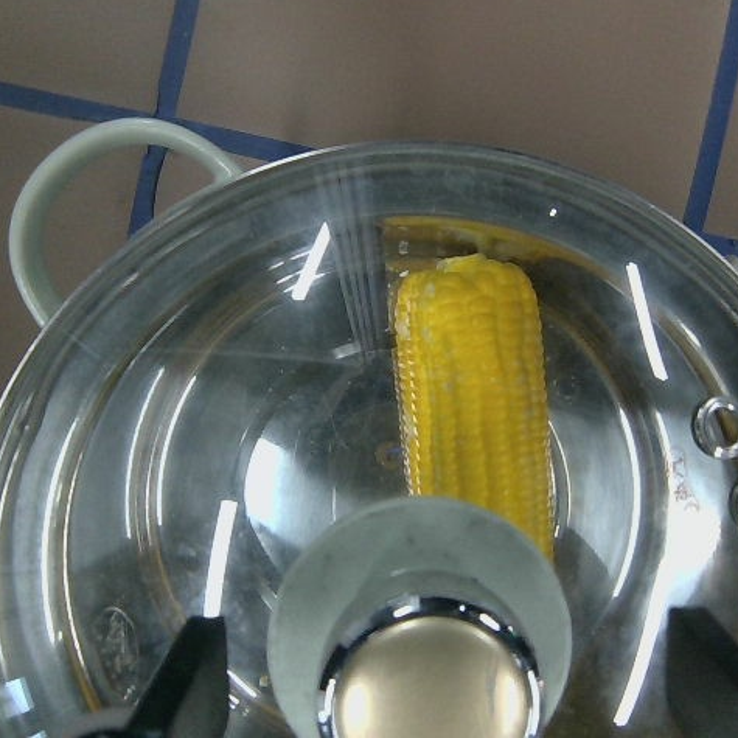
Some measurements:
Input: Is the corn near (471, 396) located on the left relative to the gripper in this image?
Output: no
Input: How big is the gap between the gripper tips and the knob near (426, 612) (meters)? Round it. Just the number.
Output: 0.03
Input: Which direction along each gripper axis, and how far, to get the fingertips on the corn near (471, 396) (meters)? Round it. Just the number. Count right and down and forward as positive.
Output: 0.01, -0.04, 0.08
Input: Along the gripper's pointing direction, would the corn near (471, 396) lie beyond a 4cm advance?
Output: yes
